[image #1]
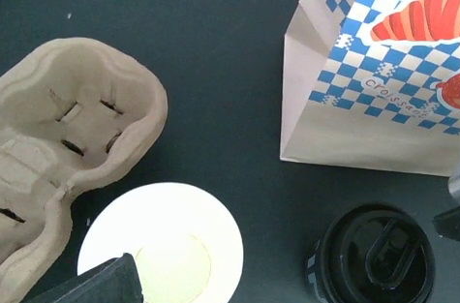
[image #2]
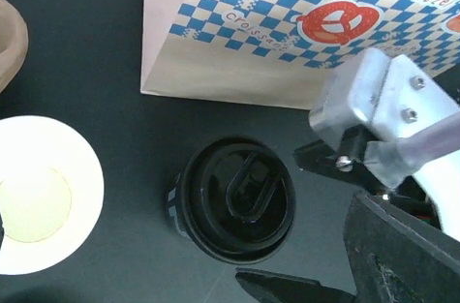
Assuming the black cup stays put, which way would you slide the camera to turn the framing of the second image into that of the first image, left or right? Left
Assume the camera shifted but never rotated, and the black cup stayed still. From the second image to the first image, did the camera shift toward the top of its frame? Yes
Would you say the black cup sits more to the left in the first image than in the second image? No
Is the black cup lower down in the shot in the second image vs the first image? No
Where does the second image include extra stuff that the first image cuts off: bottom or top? Bottom
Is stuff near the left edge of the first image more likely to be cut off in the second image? Yes
